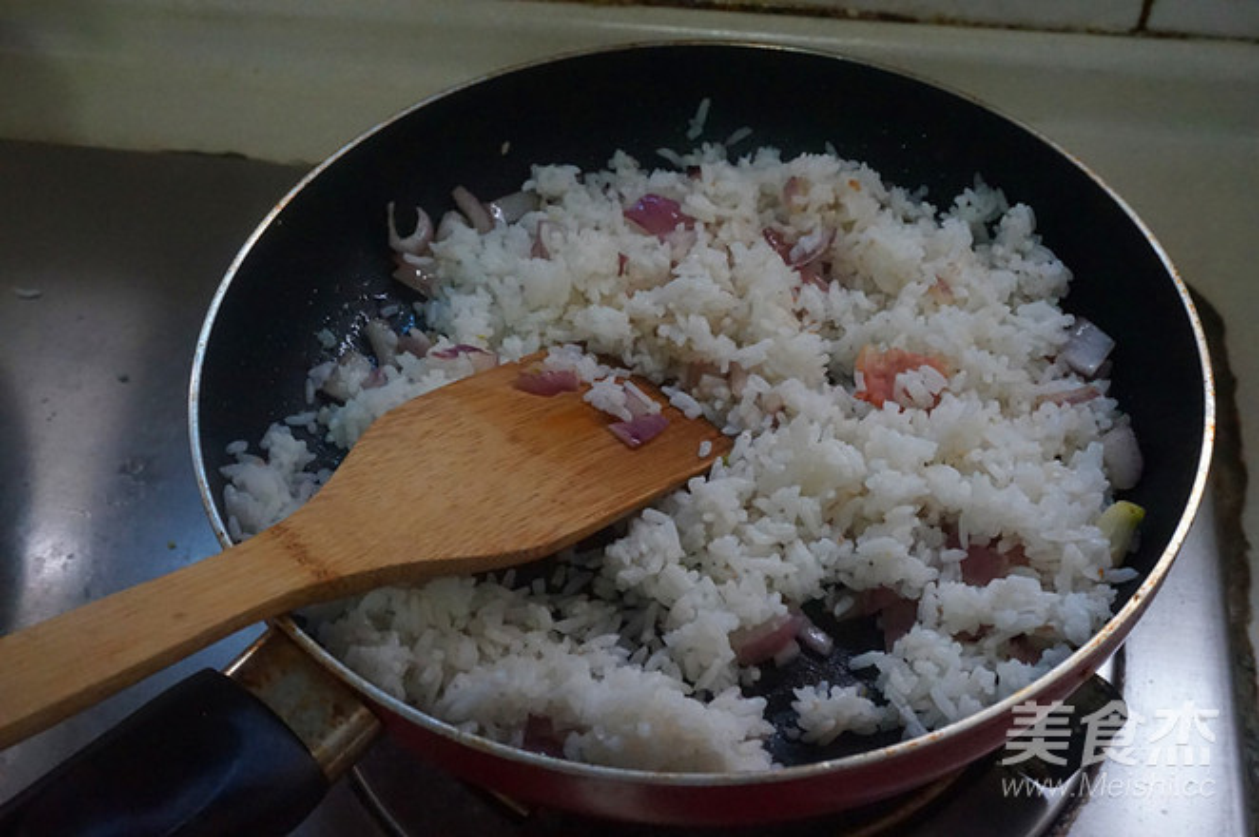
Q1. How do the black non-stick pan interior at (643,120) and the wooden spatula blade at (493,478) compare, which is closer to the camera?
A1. the wooden spatula blade

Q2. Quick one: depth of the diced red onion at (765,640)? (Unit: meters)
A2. roughly 0.436 m

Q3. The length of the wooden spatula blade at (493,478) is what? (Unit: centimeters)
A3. roughly 11.0 cm

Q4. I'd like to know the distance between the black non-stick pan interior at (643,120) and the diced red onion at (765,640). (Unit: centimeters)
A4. roughly 18.6 cm

